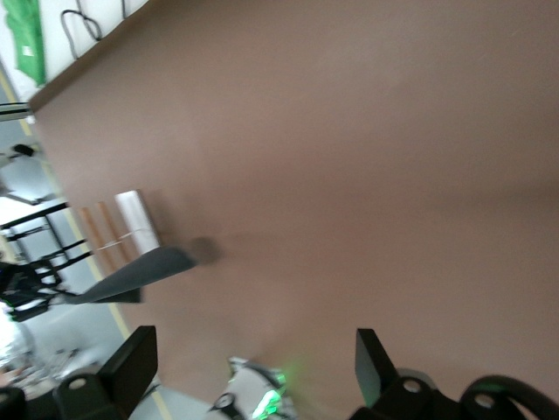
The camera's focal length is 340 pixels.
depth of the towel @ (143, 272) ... 80.5cm
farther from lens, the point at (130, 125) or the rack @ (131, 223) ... the rack @ (131, 223)
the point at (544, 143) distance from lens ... 42.2cm
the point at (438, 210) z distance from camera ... 52.5cm
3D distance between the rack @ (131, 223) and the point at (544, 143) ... 99.3cm
